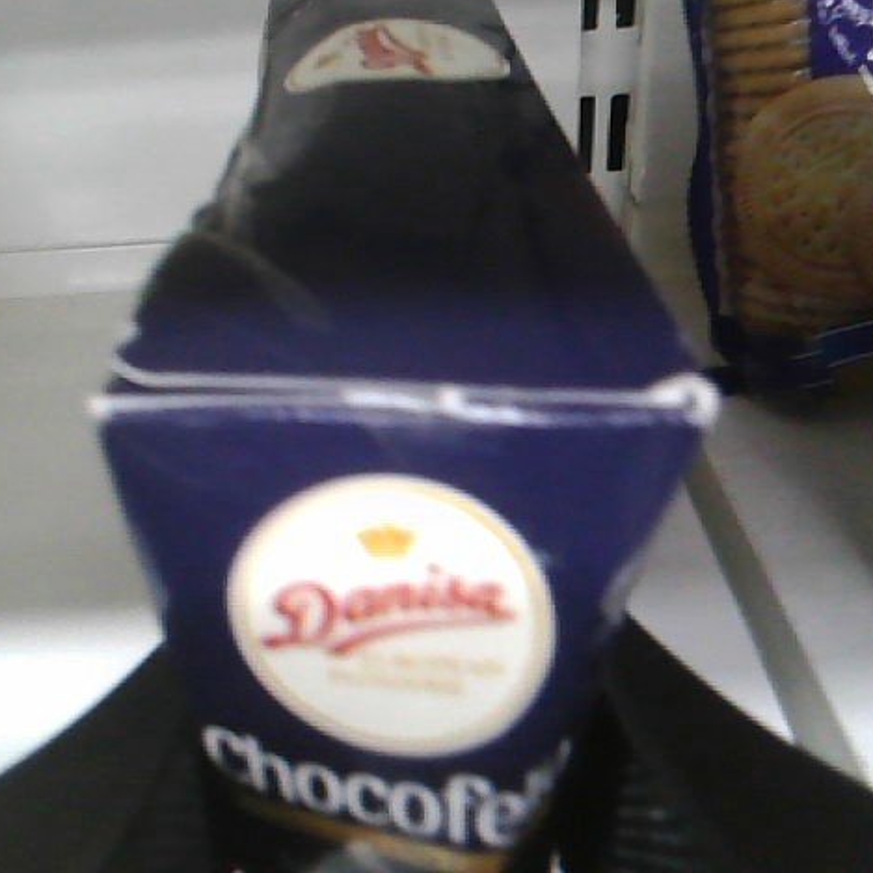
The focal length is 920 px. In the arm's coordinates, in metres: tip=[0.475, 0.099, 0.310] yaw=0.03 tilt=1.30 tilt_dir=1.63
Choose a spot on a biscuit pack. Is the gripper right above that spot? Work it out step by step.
Biscuit pack: at (823, 187)
Where the gripper would land: (398, 630)
Gap right in the picture ≈ 0.104 m
Gap up in the picture ≈ 0.134 m
Picture right, in the arm's axes = (cos(yaw), sin(yaw)) = (cos(0.03), sin(0.03)) = (1.000, 0.030)
Picture up, in the arm's axes = (-sin(yaw), cos(yaw)) = (-0.030, 1.000)
Move = gap right · picture right + gap up · picture up = 0.104 · (1.000, 0.030) + 0.134 · (-0.030, 1.000) = (0.100, 0.137) m
Target = tip + move = (0.475, 0.099) + (0.100, 0.137) = (0.575, 0.236) m
Distance to move = √(0.100² + 0.137²) = 0.170 m
Lined up (within 0.02 m)? 0.170 ≥ 0.02, so no
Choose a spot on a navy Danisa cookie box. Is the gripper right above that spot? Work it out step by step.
Navy Danisa cookie box: at (395, 615)
Where the gripper would land: (398, 630)
Gap right in the picture ≈ 0.002 m
Gap up in the picture ≈ -0.037 m
Picture right, in the arm's axes = (cos(yaw), sin(yaw)) = (cos(0.03), sin(0.03)) = (1.000, 0.030)
Picture up, in the arm's axes = (-sin(yaw), cos(yaw)) = (-0.030, 1.000)
Move = gap right · picture right + gap up · picture up = 0.002 · (1.000, 0.030) + (-0.037) · (-0.030, 1.000) = (0.003, -0.037) m
Target = tip + move = (0.475, 0.099) + (0.003, -0.037) = (0.478, 0.062) m
Distance to move = √(0.003² + (-0.037)²) = 0.037 m
Lined up (within 0.02 m)? 0.037 ≥ 0.02, so no
